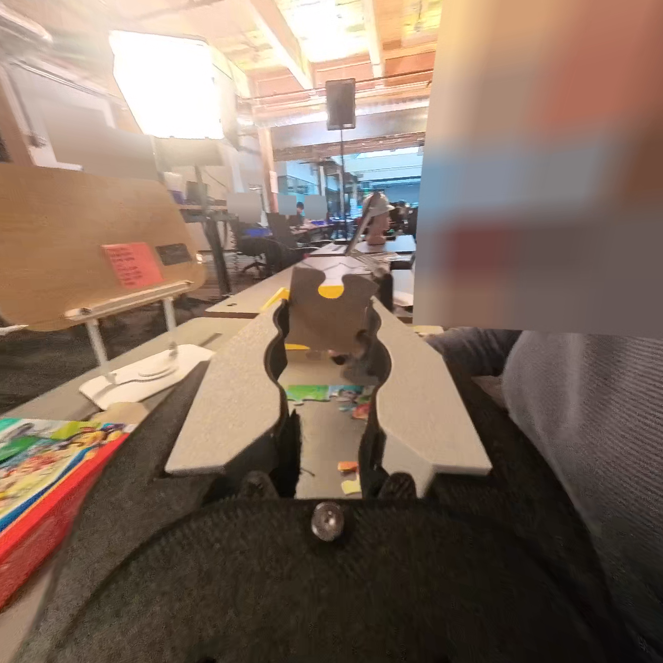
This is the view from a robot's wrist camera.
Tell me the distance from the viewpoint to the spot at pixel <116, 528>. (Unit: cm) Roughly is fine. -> 5cm.
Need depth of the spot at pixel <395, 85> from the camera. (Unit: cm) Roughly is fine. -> 492cm.
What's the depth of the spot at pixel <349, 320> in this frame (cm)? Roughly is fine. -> 16cm.
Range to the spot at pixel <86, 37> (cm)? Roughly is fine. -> 282cm.
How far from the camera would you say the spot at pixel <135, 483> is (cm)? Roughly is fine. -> 6cm.
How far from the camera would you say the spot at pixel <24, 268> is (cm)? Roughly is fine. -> 39cm.
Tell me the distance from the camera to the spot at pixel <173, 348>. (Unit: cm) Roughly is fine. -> 63cm.
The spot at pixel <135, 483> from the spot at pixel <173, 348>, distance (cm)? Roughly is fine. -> 65cm.
